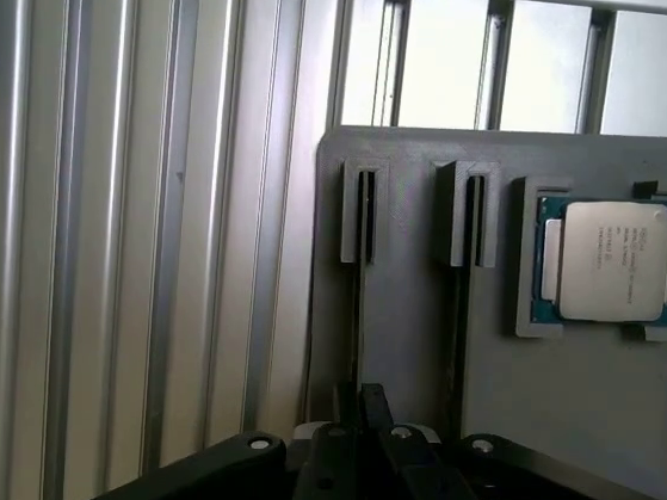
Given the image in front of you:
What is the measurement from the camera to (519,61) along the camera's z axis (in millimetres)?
185

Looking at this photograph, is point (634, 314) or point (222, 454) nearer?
point (222, 454)

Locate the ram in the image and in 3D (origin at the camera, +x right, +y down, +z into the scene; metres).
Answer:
(358, 328), at (0.009, 0.029, 0.172)

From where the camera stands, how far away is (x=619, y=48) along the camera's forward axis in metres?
0.19

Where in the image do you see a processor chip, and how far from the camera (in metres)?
(612, 258), 0.167 metres

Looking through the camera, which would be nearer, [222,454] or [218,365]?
[222,454]

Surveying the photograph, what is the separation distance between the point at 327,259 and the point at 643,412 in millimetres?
137

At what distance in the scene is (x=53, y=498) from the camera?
0.608 feet

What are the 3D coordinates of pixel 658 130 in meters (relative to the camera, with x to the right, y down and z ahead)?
(0.127, -0.047, 0.186)

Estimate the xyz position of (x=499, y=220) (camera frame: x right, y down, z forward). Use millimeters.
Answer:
(62, -11, 179)

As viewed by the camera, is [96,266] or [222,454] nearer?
[222,454]

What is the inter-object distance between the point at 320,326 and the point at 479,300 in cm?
6.2

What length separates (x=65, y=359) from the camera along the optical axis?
18.4cm

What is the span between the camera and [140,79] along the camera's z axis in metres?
0.18

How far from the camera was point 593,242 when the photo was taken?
167 millimetres

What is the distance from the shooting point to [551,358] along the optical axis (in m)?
0.18

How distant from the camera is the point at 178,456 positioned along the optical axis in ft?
0.61

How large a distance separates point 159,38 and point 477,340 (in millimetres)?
169

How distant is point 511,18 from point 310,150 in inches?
3.66
